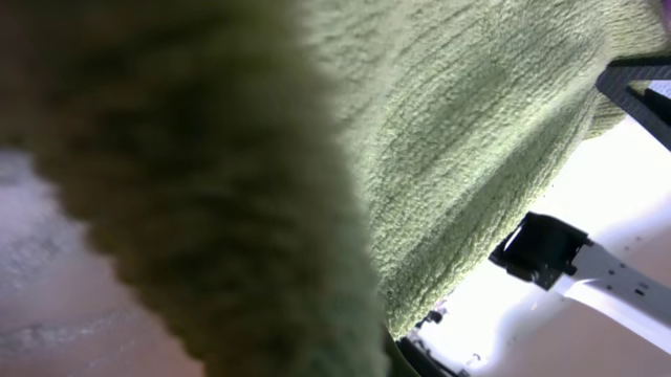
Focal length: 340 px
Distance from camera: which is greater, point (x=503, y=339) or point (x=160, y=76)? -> Point (x=503, y=339)
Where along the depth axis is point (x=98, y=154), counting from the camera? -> 6.8 cm
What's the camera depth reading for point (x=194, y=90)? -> 7.2 cm
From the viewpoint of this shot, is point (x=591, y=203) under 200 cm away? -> No
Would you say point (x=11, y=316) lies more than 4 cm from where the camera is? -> Yes
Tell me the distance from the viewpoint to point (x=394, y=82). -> 11.7 cm
